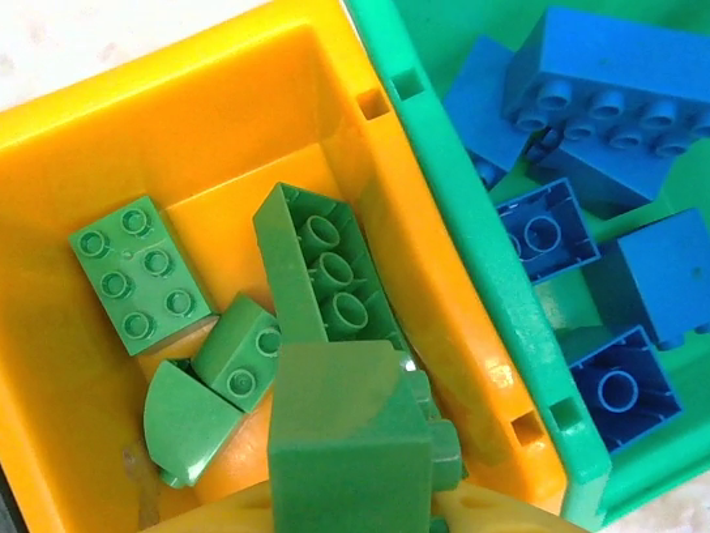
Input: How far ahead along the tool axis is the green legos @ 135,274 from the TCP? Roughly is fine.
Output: 94mm
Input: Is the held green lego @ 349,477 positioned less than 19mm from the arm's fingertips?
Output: No
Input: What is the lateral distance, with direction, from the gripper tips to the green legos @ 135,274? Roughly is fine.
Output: Left 78mm
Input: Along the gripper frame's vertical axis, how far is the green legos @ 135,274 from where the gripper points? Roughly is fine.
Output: Up 8mm
